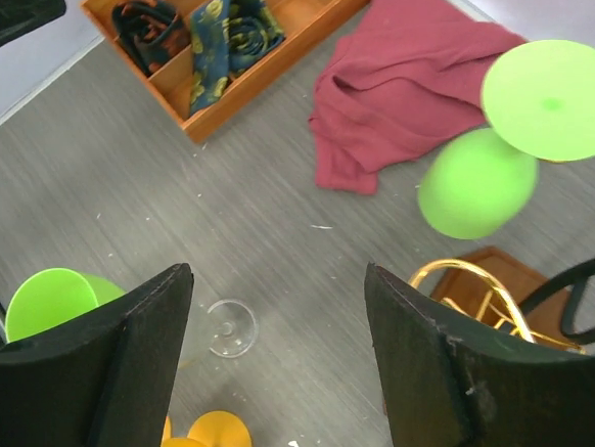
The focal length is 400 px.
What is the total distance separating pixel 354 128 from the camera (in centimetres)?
47.1

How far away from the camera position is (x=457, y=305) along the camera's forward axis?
0.430m

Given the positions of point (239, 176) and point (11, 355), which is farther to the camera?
point (239, 176)

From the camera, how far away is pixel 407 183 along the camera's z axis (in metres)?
0.482

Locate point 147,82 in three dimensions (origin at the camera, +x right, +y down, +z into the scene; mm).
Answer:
(-188, -177, 495)

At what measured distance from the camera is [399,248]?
1.530ft

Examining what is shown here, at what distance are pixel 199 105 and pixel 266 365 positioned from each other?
0.317 meters

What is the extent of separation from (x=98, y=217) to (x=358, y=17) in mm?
434

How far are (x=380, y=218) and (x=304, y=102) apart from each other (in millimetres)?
180

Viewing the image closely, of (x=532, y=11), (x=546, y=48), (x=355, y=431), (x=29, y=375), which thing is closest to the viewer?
(x=29, y=375)

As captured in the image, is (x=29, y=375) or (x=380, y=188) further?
(x=380, y=188)

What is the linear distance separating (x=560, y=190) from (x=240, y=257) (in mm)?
376

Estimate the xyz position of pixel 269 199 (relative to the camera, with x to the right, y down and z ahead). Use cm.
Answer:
(-3.5, -2.9, 49.5)

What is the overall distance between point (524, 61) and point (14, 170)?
61.1 centimetres

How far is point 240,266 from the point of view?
0.480m

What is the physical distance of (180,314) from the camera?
0.430ft

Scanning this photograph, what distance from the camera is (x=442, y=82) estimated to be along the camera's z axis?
0.483 metres

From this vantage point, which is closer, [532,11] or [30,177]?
[532,11]

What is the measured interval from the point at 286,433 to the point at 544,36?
1.812ft

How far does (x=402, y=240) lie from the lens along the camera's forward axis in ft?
1.535

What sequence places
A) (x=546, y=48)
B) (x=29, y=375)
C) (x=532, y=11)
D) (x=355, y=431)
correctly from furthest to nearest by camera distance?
(x=532, y=11), (x=355, y=431), (x=546, y=48), (x=29, y=375)

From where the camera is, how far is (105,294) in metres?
0.337

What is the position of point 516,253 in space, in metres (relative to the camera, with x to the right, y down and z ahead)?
(0.243, 0.033, 0.452)
